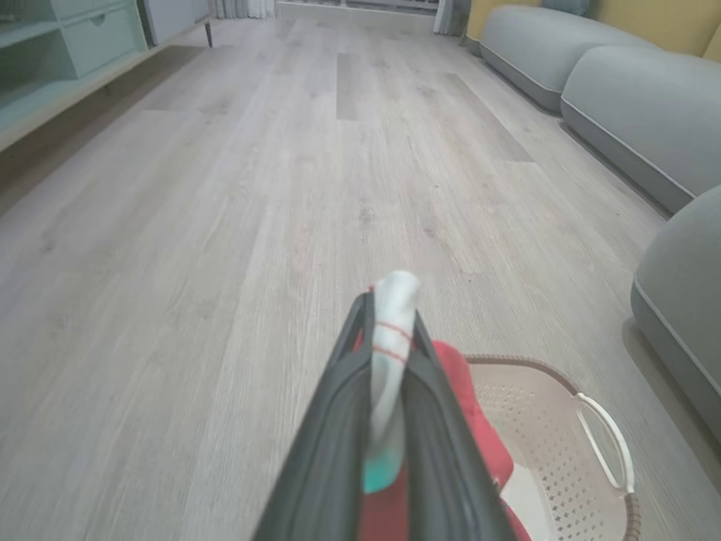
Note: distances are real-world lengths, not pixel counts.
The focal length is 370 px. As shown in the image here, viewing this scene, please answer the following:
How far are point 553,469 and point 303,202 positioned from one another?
841 mm

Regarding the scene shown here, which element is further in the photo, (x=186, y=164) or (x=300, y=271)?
(x=186, y=164)

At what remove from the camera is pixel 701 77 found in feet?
3.234

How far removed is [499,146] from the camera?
1426 millimetres

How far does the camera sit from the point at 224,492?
50.5cm

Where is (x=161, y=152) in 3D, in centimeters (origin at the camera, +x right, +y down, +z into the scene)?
(-65.2, -39.0, 123.9)

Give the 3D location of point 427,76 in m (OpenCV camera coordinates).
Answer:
(0.409, -1.201, 2.187)

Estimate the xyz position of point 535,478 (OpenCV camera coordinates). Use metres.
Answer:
(0.240, 0.288, 0.489)

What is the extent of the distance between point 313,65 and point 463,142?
1.254 m

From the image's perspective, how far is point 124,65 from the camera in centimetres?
132.7

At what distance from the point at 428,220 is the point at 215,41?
2407 millimetres

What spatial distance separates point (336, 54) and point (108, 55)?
155.7 centimetres

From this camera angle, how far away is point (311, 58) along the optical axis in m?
2.331

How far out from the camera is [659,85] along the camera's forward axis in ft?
3.464

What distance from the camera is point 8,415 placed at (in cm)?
58.0

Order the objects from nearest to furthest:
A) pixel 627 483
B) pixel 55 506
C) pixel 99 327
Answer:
pixel 627 483
pixel 55 506
pixel 99 327

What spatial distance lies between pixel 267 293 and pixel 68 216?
0.597 metres

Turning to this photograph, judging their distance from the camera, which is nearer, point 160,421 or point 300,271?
point 160,421

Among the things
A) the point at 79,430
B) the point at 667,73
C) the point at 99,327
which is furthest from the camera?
the point at 667,73

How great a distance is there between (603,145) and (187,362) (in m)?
1.540

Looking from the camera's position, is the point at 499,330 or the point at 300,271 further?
the point at 300,271

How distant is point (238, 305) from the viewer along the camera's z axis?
0.749 meters

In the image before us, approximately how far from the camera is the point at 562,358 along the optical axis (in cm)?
66.4
